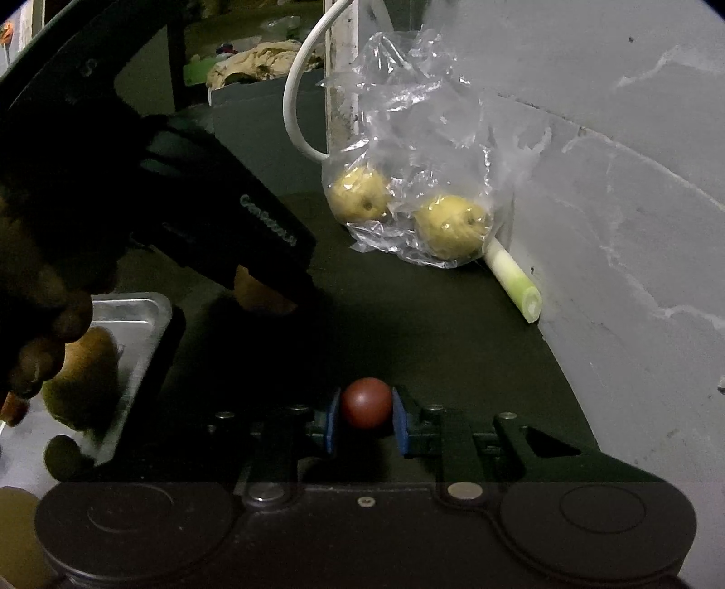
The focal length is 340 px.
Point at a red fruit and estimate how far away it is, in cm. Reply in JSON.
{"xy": [366, 403], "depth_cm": 13.9}
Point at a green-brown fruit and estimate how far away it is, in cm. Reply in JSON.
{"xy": [86, 381], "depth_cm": 13.7}
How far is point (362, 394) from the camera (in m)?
0.140
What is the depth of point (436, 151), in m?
0.243
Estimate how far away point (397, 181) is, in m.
0.259
